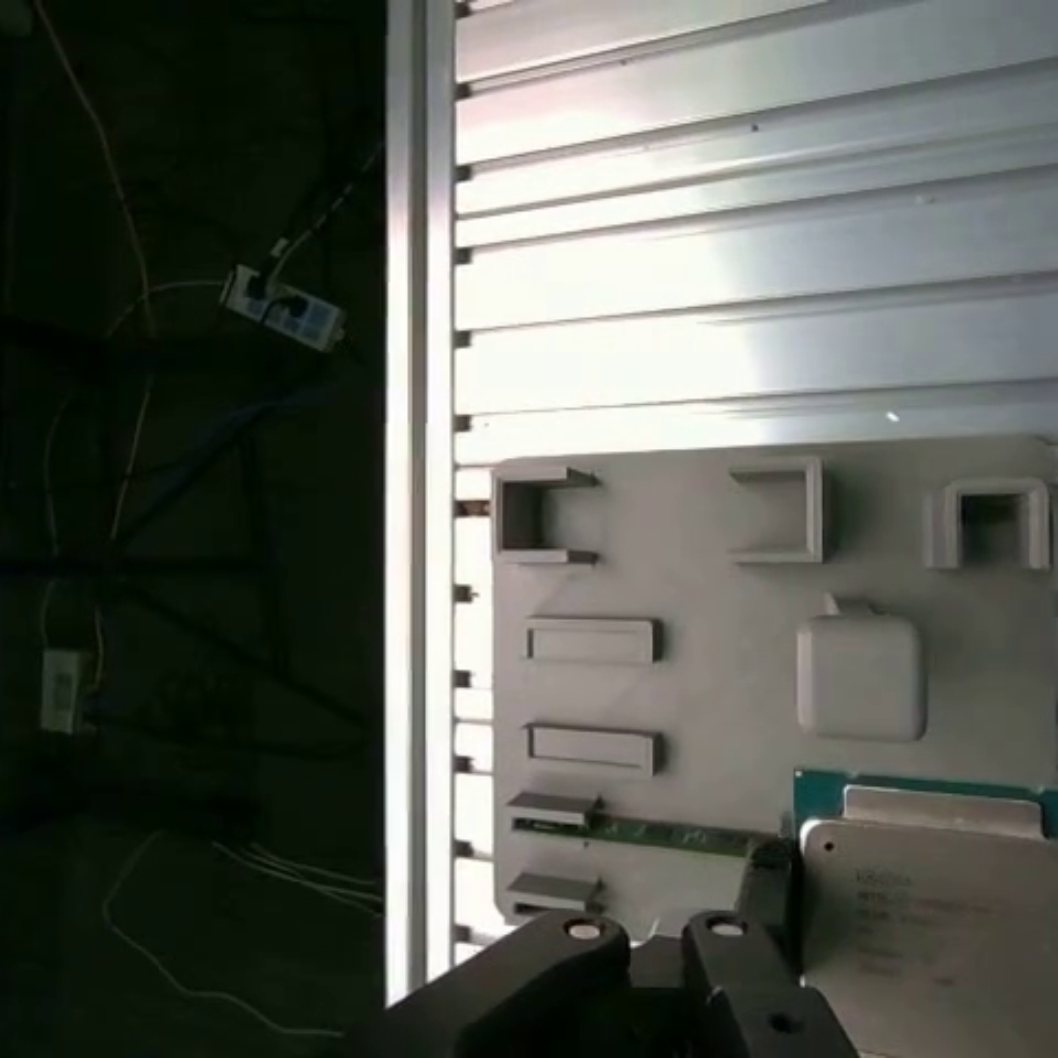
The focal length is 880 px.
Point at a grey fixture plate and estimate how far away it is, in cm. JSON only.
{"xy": [664, 519], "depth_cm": 31.1}
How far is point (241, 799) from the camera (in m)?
1.38
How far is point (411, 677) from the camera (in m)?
0.35
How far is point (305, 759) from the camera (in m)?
1.32
